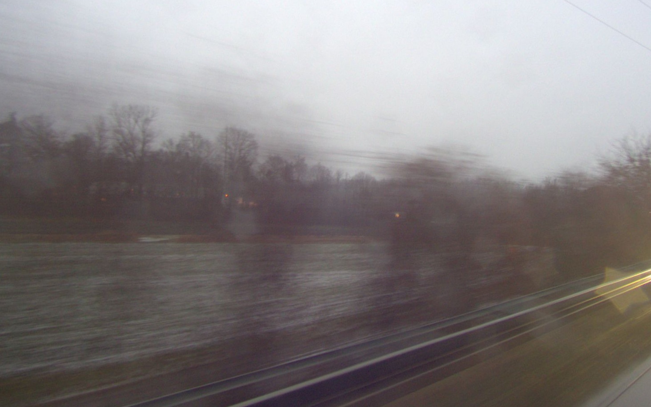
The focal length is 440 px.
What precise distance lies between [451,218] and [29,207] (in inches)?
321

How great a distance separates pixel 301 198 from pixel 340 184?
38.8 inches

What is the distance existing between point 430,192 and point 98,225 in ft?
19.1

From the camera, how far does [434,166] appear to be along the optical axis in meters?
8.58

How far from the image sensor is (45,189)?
448 centimetres

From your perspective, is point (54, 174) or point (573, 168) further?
point (573, 168)

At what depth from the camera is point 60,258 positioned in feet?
13.3

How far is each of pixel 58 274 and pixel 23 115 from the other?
1.43m

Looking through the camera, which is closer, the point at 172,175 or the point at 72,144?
the point at 72,144

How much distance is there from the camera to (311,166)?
23.1 ft

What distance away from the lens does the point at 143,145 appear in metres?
4.70

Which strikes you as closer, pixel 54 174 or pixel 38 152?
pixel 38 152

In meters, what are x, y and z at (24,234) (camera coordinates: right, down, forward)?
(-2.90, 0.29, 4.22)

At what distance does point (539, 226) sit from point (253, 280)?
2099 cm

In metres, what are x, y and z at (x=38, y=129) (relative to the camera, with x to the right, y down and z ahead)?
(-2.90, -0.72, 4.46)

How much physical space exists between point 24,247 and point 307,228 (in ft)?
10.7

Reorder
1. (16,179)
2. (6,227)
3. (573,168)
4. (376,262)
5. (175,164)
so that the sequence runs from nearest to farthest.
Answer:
(6,227) → (16,179) → (175,164) → (376,262) → (573,168)

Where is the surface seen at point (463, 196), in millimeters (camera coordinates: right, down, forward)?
(3010, -146, 9642)

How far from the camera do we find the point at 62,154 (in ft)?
12.5

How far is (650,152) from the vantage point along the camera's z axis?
25.7m

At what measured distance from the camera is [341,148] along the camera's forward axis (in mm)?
7235

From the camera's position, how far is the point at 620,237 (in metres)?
15.9

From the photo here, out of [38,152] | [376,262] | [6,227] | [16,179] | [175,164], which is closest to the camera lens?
[6,227]
